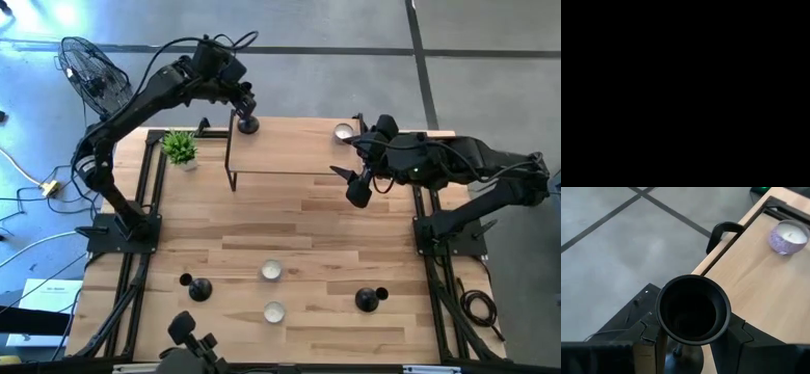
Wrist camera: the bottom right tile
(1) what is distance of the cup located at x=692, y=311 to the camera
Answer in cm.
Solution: 10.5 cm
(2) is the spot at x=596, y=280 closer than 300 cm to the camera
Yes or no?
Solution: Yes
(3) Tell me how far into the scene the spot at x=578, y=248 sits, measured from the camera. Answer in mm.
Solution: 1489 mm
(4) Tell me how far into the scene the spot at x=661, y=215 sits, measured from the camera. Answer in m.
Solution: 1.767 m
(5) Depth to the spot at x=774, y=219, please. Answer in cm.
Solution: 37.8 cm
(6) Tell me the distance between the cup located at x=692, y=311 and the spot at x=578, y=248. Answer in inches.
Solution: 68.4 in
